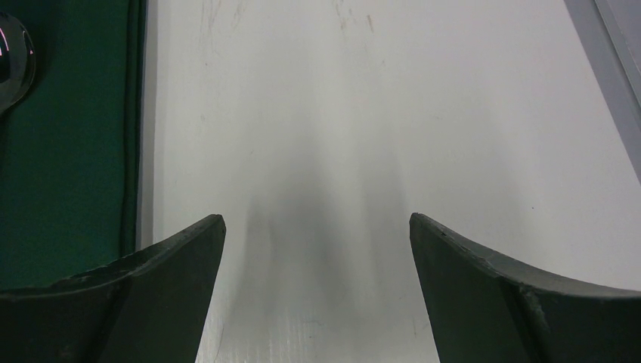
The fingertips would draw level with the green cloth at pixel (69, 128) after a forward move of 5.7cm.
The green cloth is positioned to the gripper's left.
